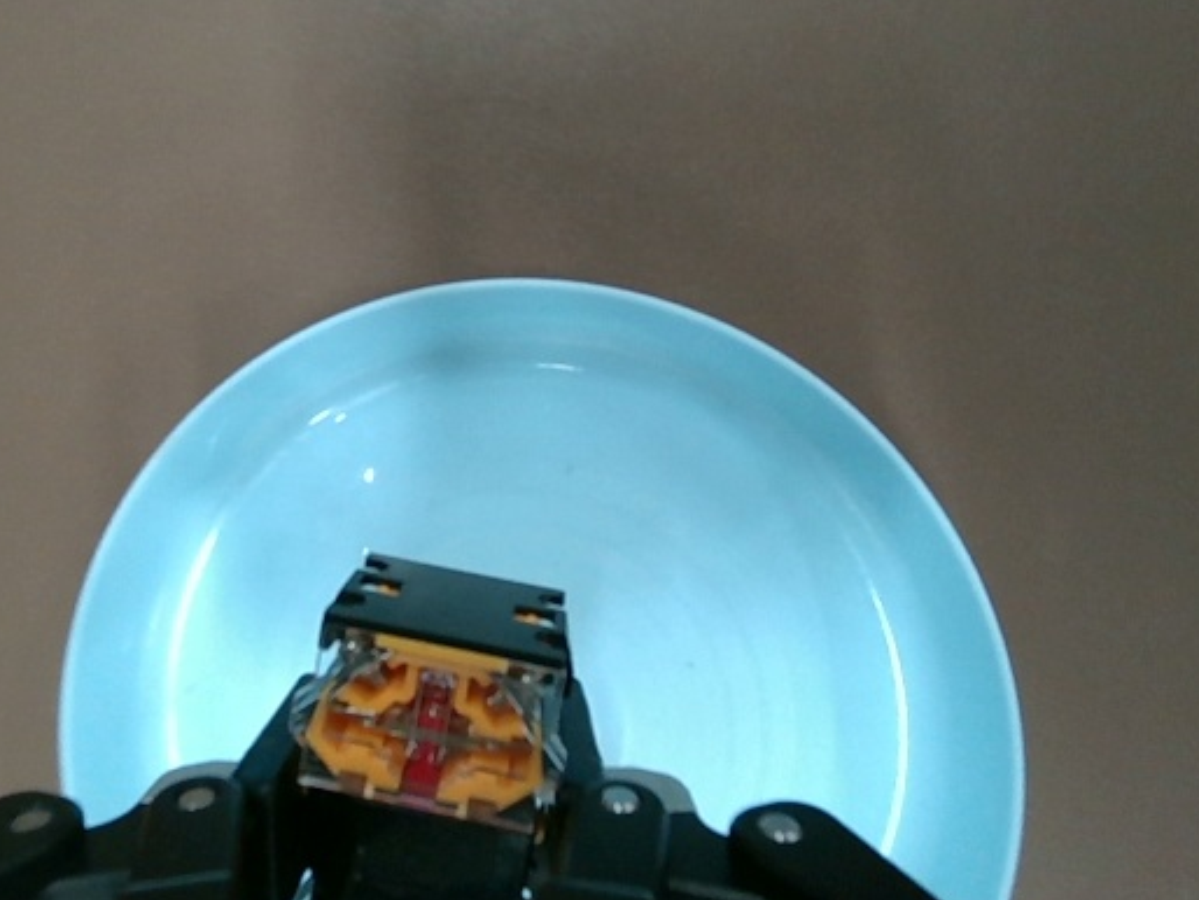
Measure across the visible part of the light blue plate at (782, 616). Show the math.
Real size ≈ 17.6 cm
Opposite edges: (111, 523), (1000, 636)
Size in pixels = √((1000 − 111)² + (636 − 523)²) = 896 px
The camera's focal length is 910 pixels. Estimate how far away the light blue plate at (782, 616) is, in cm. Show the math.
Depth = focal length × real size / size in pixels = 910 × 17.6 / 896 = 17.9 cm
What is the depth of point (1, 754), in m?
0.211
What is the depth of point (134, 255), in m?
0.205
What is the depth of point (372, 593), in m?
0.135
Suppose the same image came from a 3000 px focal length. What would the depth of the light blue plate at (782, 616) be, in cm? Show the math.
Depth = focal length × real size / size in pixels = 3000 × 17.6 / 896 = 58.9 cm
